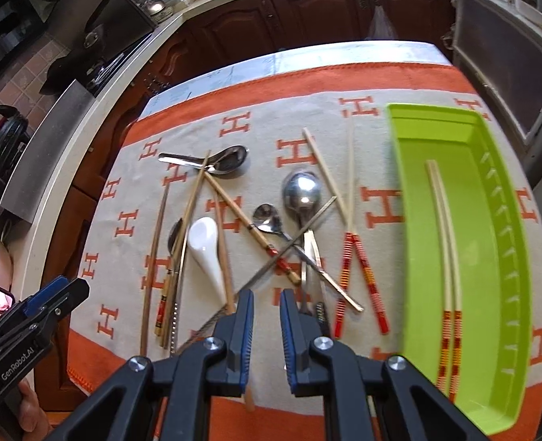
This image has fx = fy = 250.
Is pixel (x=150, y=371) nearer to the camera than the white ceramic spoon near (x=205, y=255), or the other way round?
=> The closer one is pixel (x=150, y=371).
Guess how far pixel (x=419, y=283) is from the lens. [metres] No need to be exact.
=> Close to 0.17 metres.
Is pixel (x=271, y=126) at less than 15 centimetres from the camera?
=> no
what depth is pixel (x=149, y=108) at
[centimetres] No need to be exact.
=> 49 centimetres.
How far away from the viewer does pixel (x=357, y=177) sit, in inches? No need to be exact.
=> It's 9 inches away.
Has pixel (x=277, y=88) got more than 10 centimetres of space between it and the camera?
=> yes
